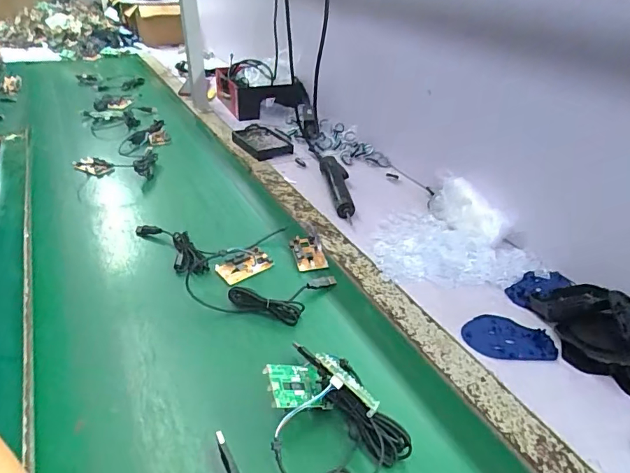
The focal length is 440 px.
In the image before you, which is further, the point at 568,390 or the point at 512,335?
the point at 512,335

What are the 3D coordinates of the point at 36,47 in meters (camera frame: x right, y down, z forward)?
(-1.339, -0.910, 2.107)

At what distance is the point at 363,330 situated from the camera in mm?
553

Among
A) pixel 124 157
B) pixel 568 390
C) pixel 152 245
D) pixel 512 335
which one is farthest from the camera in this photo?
pixel 124 157

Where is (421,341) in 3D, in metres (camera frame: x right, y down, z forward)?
(0.133, 0.131, 0.543)

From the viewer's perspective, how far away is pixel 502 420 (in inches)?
17.99

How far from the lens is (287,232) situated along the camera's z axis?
2.376ft

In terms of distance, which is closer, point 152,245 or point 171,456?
point 171,456

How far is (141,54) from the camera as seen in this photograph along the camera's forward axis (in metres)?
2.149

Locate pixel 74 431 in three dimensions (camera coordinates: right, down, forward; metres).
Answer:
(-0.243, 0.196, 0.442)

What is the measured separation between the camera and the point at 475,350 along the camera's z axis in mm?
539

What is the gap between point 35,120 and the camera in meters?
1.292

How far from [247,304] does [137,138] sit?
71.0 centimetres

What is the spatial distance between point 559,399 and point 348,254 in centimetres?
34.0

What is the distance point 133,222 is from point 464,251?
1.828ft

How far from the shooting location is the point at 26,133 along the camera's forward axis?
115.5 centimetres

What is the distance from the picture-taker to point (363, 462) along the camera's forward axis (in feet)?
1.373

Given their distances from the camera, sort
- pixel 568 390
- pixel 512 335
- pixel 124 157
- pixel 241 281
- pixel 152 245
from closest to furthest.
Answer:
pixel 568 390 < pixel 512 335 < pixel 241 281 < pixel 152 245 < pixel 124 157

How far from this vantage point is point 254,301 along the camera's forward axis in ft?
1.930

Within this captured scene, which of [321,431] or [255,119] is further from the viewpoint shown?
[255,119]

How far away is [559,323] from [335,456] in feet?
1.184

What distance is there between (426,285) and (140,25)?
2508 millimetres

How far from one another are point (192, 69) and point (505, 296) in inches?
46.57
